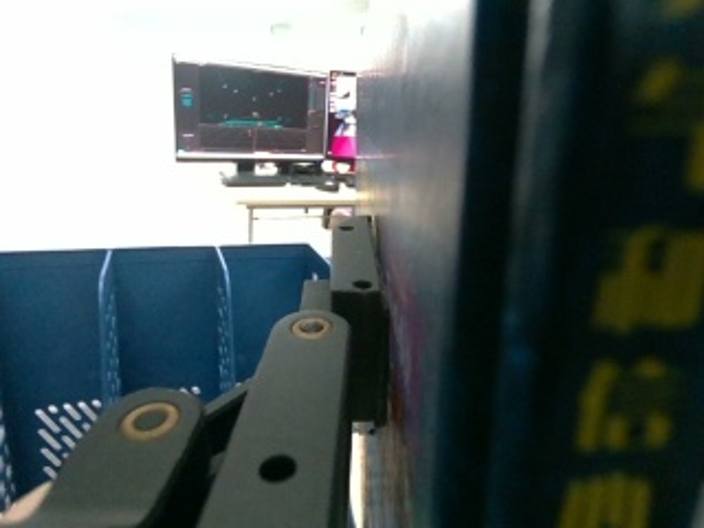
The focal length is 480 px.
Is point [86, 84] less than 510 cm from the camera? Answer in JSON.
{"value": true}
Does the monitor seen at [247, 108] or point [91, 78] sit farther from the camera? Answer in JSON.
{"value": "point [91, 78]"}
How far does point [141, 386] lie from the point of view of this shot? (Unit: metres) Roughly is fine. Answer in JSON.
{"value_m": 0.42}
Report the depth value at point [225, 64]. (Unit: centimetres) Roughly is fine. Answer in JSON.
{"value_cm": 169}
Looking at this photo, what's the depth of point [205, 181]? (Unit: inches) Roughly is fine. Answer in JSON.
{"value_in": 119}
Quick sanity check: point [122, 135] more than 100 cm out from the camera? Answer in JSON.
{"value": true}
